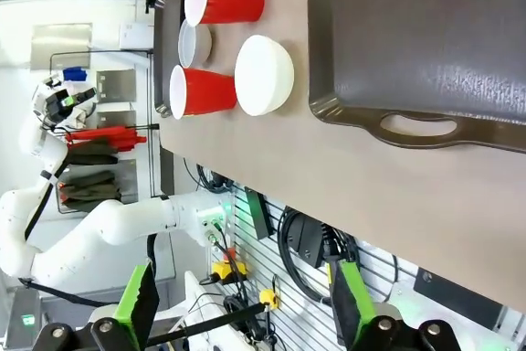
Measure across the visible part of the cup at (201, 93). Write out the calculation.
Actual size: about 7.9 cm
Endpoints: (198, 69), (205, 113)
Size in the image = sqrt((205 - 198)^2 + (113 - 69)^2) = 45 px
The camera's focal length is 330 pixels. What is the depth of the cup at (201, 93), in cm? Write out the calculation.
Distance = focal length * actual size / size in the image = 330 * 7.9 / 45 = 57.9 cm
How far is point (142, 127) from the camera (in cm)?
463.6
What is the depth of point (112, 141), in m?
4.395
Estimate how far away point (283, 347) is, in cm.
81.7
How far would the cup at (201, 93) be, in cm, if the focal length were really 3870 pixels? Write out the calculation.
Distance = focal length * actual size / size in the image = 3870 * 7.9 / 45 = 679.4 cm
